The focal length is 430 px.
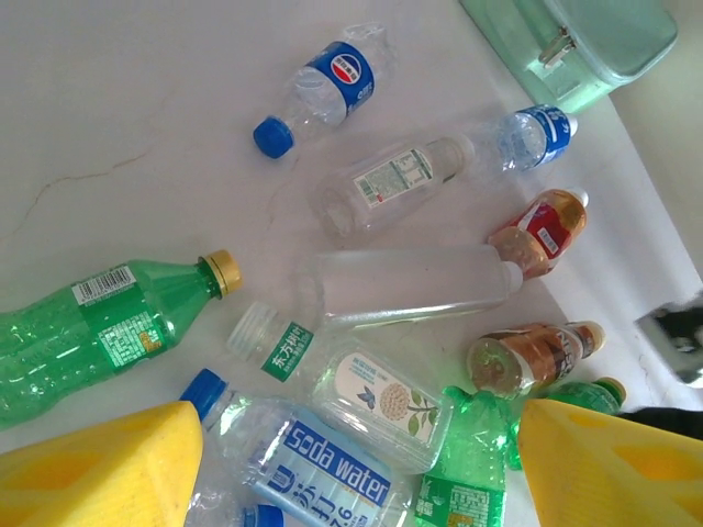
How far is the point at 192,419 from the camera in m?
0.09

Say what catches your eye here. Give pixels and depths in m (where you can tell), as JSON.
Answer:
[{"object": "brown-red bottle", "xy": [544, 231], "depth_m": 0.398}, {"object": "crumpled clear blue-labelled bottle", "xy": [319, 467]}]

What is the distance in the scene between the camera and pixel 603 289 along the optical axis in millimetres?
498

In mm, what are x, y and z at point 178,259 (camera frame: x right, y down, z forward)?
(-128, -2, 317)

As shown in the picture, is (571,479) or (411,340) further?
(411,340)

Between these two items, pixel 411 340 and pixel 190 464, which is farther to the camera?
pixel 411 340

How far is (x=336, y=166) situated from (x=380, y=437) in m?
0.24

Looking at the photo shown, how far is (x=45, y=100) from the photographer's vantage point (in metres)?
0.31

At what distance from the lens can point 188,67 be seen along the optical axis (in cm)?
36.6

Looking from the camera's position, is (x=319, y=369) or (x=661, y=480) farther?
(x=319, y=369)

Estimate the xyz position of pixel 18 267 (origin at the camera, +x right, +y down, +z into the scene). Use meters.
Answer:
(-0.216, 0.003, 0.276)

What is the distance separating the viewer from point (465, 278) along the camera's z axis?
34.9 cm

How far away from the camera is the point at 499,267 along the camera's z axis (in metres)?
0.37

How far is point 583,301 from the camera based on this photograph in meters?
0.48

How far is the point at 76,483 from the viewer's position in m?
0.06

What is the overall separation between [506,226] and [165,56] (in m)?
0.34

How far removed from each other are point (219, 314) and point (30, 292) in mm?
119

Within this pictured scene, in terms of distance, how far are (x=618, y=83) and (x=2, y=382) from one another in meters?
0.61
